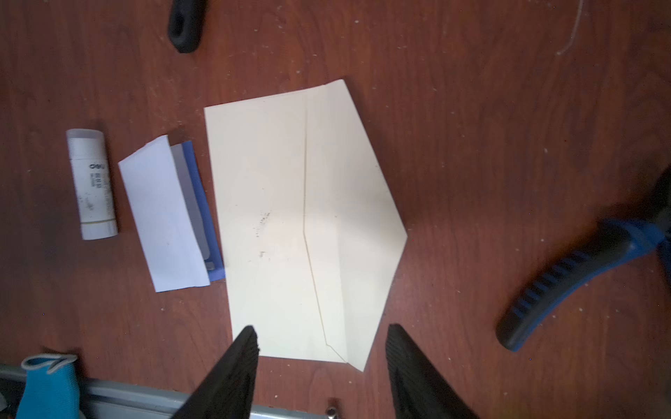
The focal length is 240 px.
<question>If this photo were flipped top to bottom, would the cream envelope appear to the left or right of the letter?
1) right
2) left</question>
<answer>1)</answer>
<question>With sorted(objs, key=lambda o: o.x), would the letter appear before or after a detection at the image's centre column?
1) after
2) before</question>
<answer>2)</answer>
